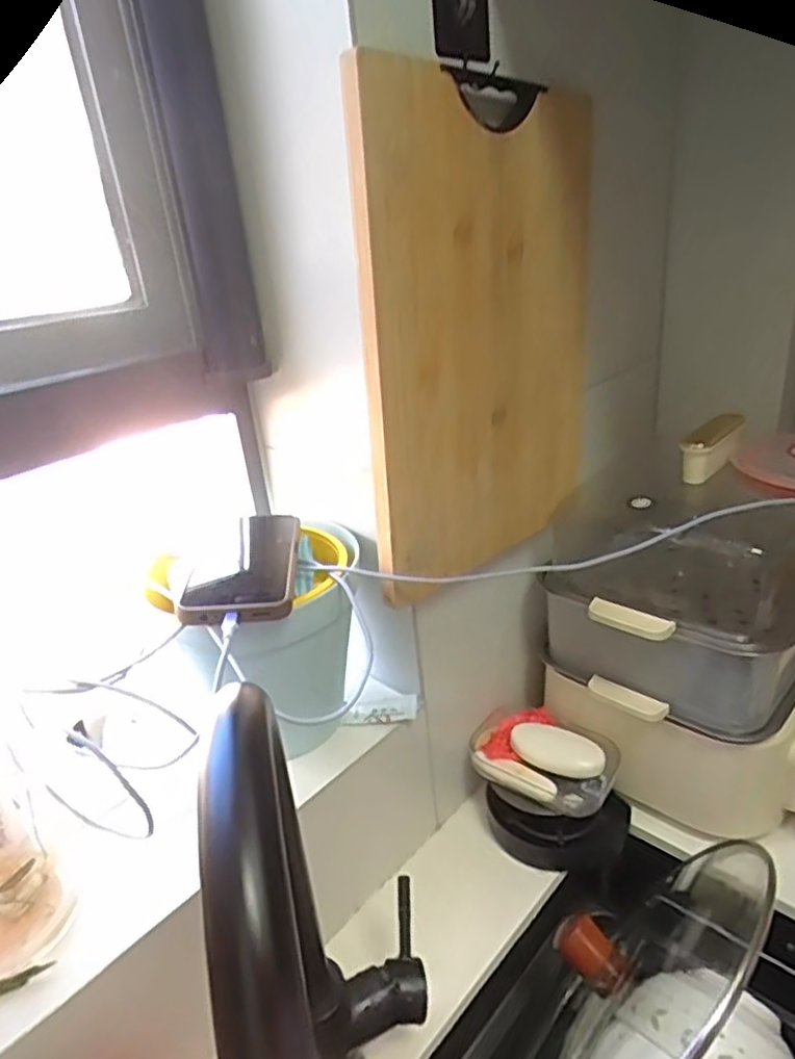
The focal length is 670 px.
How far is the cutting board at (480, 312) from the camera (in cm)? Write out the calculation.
Edge pixels: (435, 62), (435, 576)
Actual size ≈ 41.8 cm
Size in the image = 576 − 62 = 514 px
Distance from the camera = focal length × actual size ÷ size in the image = 670 × 41.8 ÷ 514 = 54.5 cm
